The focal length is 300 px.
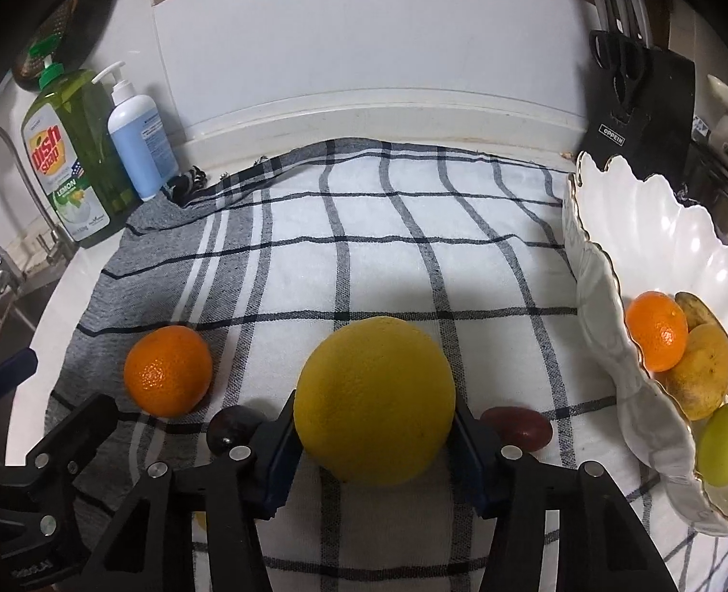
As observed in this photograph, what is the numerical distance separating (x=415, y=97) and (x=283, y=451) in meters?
0.348

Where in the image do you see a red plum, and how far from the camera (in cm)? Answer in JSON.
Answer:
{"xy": [519, 427], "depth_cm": 10.0}

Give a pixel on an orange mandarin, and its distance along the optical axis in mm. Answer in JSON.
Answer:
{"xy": [167, 370], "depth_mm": 104}

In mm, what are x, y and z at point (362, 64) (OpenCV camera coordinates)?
(-4, -253, 251)

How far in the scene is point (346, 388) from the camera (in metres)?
0.081

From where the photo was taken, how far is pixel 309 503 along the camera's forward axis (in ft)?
0.324

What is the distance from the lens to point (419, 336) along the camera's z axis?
9.7 cm

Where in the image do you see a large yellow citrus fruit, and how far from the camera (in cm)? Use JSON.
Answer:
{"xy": [374, 400], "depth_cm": 7.9}

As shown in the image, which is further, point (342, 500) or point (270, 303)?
point (270, 303)

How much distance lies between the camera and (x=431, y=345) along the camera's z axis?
9.6 centimetres

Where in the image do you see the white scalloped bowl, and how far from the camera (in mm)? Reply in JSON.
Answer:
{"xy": [606, 237], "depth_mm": 163}

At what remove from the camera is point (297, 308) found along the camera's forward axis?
6.41 inches

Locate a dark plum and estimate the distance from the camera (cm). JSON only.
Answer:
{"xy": [230, 428], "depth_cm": 10.1}

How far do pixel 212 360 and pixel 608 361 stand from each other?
0.627 ft

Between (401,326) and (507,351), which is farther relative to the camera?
(507,351)

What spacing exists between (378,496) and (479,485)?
0.178ft

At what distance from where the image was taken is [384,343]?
9.0cm

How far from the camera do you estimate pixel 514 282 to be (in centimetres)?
16.5

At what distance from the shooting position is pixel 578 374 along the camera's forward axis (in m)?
0.124

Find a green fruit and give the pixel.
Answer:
[726, 444]

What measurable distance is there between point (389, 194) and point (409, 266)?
8.3cm

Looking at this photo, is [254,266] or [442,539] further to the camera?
[254,266]

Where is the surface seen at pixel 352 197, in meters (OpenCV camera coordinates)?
(-0.009, -0.080, 0.231)
